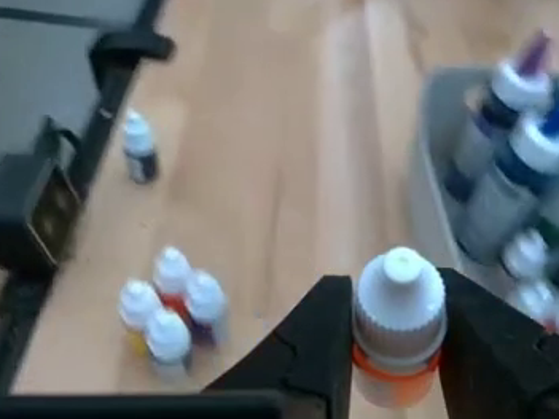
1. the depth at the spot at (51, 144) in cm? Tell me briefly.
The depth of the spot at (51, 144) is 30.3 centimeters.
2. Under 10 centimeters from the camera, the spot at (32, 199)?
no
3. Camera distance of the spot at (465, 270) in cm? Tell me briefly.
The depth of the spot at (465, 270) is 30.2 centimeters.
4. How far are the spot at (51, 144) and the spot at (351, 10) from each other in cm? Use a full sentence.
The actual distance between the spot at (51, 144) and the spot at (351, 10) is close to 30.7 centimeters.
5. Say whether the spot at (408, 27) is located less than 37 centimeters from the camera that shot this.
no
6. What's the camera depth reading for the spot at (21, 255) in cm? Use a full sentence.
From where the picture was taken, the spot at (21, 255) is about 26.9 centimeters away.
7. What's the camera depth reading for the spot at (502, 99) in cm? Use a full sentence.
From where the picture was taken, the spot at (502, 99) is about 27.2 centimeters away.
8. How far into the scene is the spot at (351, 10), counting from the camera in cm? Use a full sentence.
The distance between the lens and the spot at (351, 10) is 48.4 centimeters.
